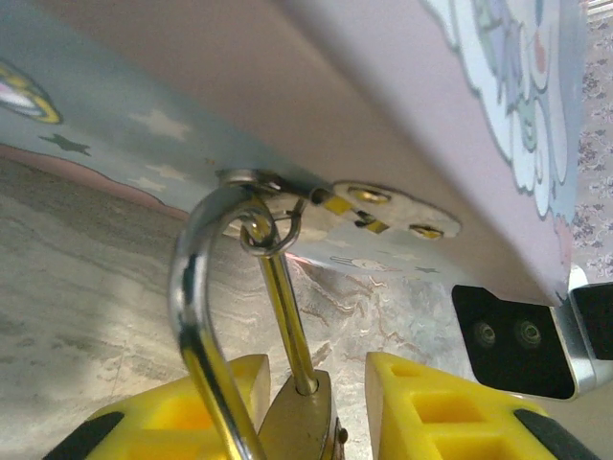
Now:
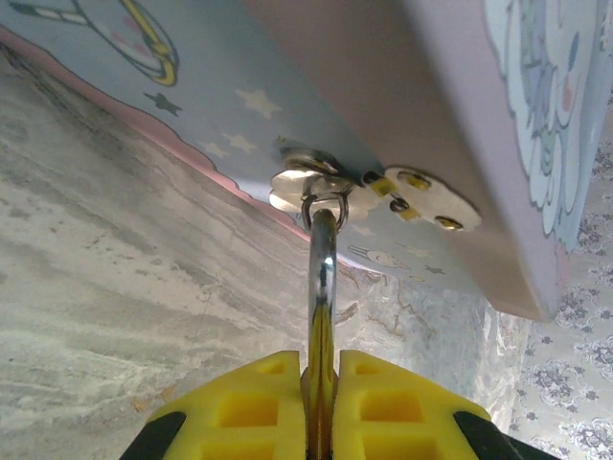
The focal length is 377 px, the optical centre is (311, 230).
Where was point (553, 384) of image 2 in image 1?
hidden
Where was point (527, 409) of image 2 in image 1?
hidden
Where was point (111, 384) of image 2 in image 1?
out of view
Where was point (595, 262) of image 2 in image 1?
[592, 254]
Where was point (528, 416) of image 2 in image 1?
hidden
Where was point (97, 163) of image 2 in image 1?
out of view
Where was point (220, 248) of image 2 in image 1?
[127, 309]
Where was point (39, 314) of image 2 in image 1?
out of view
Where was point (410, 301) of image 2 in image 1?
[395, 328]
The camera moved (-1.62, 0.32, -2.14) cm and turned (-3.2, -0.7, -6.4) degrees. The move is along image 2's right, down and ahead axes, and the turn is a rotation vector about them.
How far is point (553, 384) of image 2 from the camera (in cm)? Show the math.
In image 1: hidden, so can't triangulate
Depth ≈ 54.8 cm
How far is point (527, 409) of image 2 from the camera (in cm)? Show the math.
In image 1: hidden, so can't triangulate
Depth ≈ 56.0 cm
